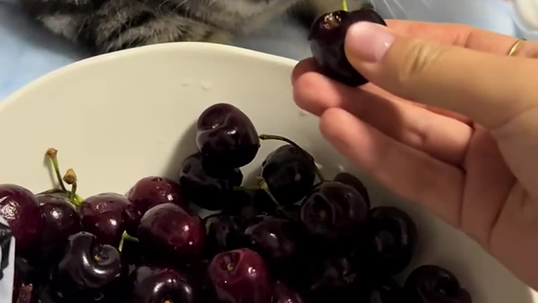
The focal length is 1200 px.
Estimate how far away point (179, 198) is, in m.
0.479
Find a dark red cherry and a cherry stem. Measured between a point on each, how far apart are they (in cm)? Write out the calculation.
Dark red cherry: at (334, 42), depth ≈ 41.2 cm
Cherry stem: at (297, 147), depth ≈ 47.0 cm
Offset in the image plane ≈ 3.7 cm
Depth offset = 47.0 - 41.2 = 5.8 cm
Straight-line distance = √(offset in the image plane² + depth offset²) = √(3.7² + 5.8²) = 6.9 cm
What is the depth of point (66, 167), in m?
0.474
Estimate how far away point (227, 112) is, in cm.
46.4
